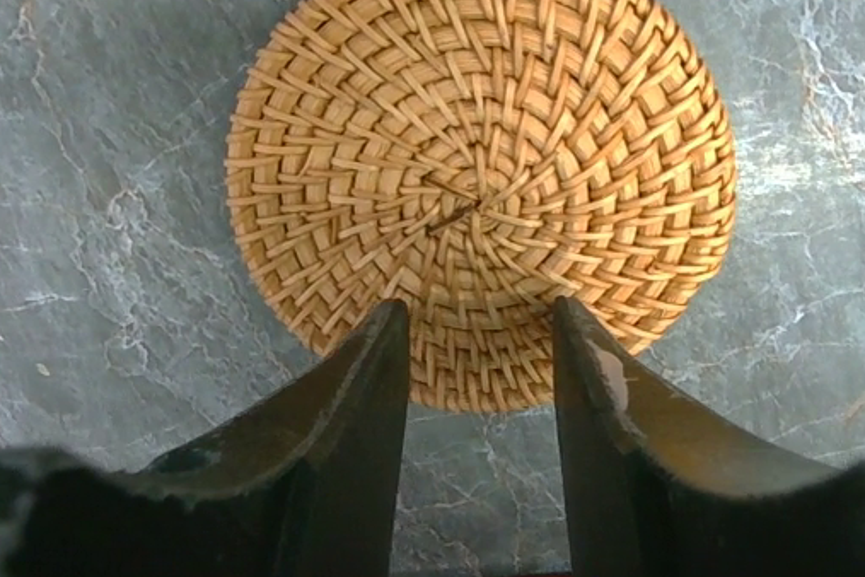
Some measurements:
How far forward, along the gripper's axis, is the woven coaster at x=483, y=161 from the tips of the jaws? 0.018 m.
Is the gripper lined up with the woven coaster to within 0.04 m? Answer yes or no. Yes.
